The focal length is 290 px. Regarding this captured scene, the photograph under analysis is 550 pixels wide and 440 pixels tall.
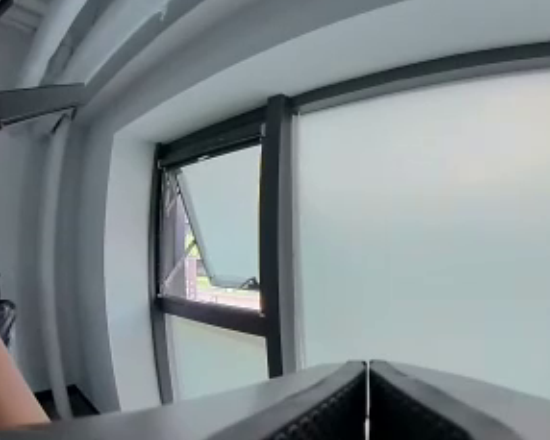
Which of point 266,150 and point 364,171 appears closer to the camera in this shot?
point 364,171

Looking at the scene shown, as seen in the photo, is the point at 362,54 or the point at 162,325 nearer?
the point at 362,54

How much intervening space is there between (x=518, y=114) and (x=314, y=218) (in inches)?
29.80

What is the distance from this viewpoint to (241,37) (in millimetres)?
861

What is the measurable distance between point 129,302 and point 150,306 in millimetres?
119

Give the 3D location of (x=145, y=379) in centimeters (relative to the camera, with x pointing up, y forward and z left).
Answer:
(-84.8, 151.7, 74.3)

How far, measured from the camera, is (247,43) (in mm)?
839

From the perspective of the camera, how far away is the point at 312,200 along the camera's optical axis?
1052 mm

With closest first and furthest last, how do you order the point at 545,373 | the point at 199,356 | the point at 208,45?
1. the point at 545,373
2. the point at 208,45
3. the point at 199,356

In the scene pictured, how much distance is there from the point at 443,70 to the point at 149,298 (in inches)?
66.36

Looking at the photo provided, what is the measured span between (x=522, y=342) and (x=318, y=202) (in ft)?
2.640

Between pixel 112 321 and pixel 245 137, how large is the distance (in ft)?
3.629

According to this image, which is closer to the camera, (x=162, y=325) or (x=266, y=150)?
(x=266, y=150)

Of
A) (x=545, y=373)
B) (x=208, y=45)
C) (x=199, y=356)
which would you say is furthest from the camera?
(x=199, y=356)

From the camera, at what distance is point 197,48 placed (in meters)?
1.021

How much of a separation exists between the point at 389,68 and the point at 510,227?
617 mm

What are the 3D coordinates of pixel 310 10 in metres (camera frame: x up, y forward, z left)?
(0.566, 0.689, -0.065)

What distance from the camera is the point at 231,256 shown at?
5.097 ft

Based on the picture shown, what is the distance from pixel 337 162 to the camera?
3.256 ft

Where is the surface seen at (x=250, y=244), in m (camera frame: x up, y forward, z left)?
(-0.118, 1.425, 0.116)

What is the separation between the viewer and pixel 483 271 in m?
0.668

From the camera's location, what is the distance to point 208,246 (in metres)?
1.674

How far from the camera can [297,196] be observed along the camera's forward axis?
1.084 meters
